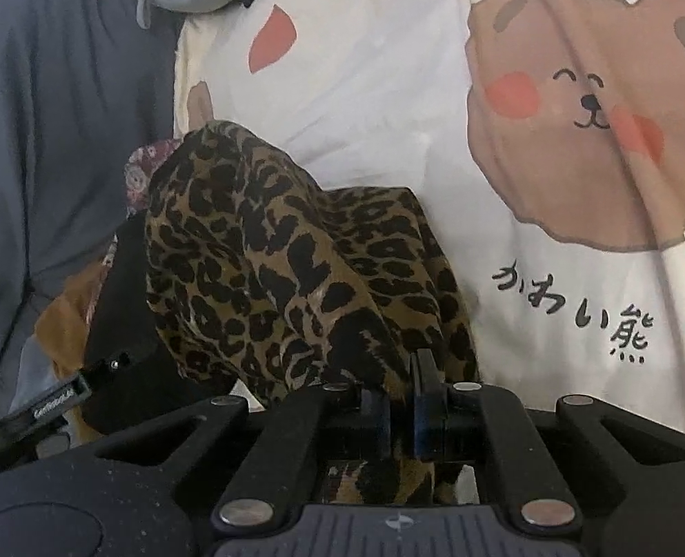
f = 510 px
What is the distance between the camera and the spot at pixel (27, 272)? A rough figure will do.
0.69 m
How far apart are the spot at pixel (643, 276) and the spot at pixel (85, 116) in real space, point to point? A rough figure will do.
0.70 m
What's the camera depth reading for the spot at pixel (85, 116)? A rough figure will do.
0.64 m
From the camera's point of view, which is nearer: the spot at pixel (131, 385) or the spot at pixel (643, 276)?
the spot at pixel (643, 276)
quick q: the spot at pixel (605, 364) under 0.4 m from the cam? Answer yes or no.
yes
